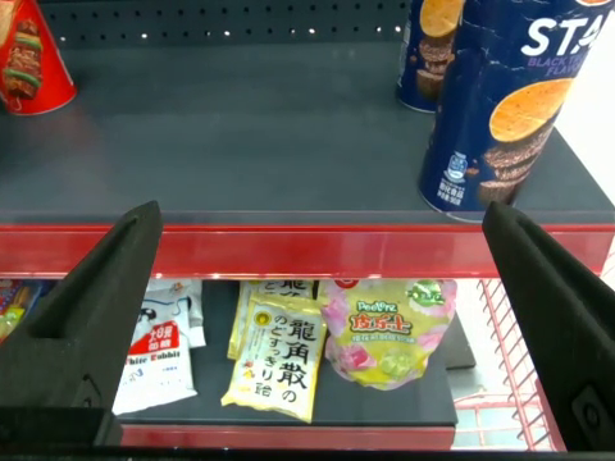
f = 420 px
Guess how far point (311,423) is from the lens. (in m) 0.610
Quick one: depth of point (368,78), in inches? 16.7
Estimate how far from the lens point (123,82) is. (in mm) 426
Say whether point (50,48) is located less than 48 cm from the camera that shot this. yes
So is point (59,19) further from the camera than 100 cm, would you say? no
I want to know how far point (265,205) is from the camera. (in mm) 282
